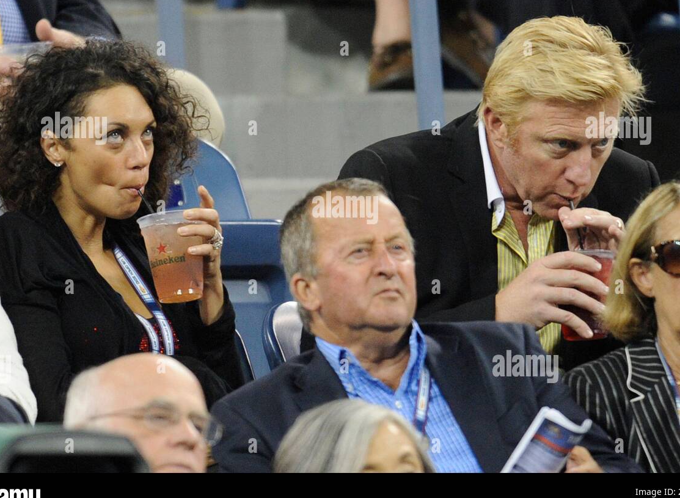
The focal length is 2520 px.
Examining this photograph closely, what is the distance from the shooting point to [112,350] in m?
4.70

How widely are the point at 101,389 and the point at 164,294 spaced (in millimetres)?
1365

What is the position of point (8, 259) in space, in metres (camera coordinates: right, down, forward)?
(-0.62, 0.02, 4.72)

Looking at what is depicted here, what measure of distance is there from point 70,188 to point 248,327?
0.90 metres

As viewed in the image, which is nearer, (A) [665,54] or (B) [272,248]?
(B) [272,248]

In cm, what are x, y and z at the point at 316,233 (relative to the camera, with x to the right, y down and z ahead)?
(-4, -3, 425)

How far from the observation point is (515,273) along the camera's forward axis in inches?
204

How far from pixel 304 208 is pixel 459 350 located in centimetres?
36

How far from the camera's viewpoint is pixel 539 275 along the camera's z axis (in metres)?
4.65

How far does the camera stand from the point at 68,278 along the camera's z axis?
4787 millimetres

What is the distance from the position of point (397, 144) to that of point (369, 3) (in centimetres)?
422

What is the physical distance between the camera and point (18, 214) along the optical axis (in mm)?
4915

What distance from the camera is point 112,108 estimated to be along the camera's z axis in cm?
511

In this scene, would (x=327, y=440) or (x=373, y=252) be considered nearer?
(x=327, y=440)

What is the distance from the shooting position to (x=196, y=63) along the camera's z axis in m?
8.78

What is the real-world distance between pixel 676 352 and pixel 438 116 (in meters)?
2.90

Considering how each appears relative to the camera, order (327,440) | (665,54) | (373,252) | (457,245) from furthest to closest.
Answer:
(665,54) > (457,245) > (373,252) > (327,440)

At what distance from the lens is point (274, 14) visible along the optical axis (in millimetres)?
8832

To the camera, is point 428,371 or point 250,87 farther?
point 250,87

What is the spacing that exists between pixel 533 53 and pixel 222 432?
1514mm

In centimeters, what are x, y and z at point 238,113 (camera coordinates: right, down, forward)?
(-34, -45, 832)

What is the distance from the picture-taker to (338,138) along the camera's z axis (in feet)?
27.4

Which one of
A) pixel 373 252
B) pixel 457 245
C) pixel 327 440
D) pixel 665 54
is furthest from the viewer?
pixel 665 54
